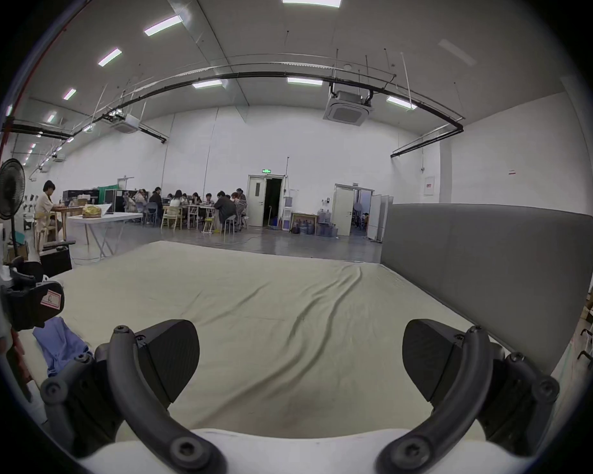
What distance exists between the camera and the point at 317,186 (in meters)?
7.252

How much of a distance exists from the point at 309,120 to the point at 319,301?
8.030 metres

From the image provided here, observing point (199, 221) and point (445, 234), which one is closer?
point (445, 234)

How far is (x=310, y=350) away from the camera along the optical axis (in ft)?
1.422

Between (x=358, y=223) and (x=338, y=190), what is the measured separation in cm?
198.4

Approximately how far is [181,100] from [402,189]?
10676 millimetres

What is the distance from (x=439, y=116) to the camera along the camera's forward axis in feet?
9.384

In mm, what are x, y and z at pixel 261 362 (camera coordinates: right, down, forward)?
(-85, 306, 374)

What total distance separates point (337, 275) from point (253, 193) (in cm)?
687.7

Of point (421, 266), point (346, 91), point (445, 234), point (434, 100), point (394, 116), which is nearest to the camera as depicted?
point (445, 234)

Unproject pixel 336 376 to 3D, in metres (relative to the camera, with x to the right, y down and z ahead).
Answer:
(0.093, 0.330, 0.343)

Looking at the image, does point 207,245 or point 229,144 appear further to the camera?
point 229,144

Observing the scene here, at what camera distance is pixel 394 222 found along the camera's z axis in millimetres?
1274

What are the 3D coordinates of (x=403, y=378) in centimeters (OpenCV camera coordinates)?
(26.5, 35.3, 31.1)

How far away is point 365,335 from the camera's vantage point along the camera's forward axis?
50.5 centimetres

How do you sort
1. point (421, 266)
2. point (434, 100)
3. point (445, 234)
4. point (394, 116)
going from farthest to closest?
point (394, 116), point (434, 100), point (421, 266), point (445, 234)

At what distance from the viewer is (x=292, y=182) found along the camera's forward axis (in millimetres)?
7216

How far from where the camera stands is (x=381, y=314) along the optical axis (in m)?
0.634

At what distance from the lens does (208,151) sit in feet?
22.622

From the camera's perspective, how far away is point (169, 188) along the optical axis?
277.47 inches

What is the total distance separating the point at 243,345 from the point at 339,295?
49.3cm

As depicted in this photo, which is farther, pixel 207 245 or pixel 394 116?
pixel 394 116

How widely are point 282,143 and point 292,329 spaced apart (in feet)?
25.237
